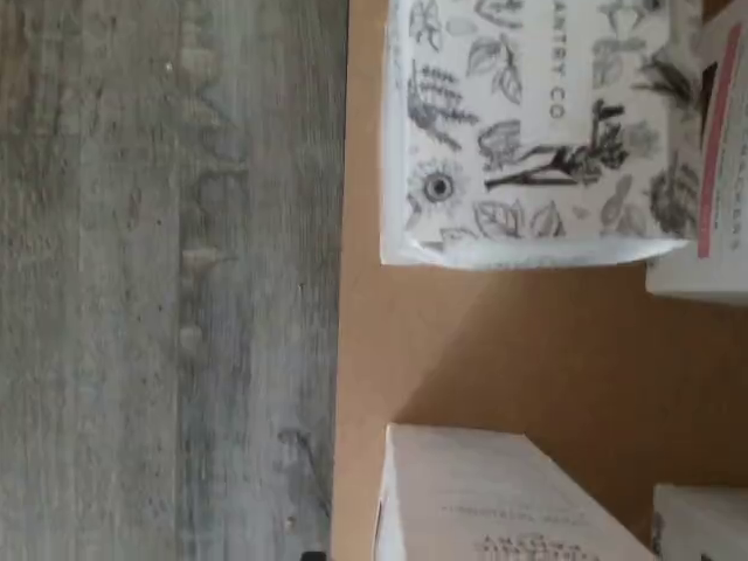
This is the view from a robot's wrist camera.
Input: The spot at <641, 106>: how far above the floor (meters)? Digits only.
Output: 0.263
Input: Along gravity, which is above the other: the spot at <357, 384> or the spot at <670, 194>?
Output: spot at <670, 194>
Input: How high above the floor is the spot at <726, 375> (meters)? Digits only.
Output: 0.083
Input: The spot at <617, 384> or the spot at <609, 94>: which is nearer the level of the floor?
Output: spot at <617, 384>
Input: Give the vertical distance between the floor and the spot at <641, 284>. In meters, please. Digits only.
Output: 0.081
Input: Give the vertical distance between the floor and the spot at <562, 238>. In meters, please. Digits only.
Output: 0.262
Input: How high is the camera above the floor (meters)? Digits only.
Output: 0.407
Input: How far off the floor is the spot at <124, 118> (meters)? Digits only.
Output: 0.000
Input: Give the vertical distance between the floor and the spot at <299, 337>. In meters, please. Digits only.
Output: 0.000
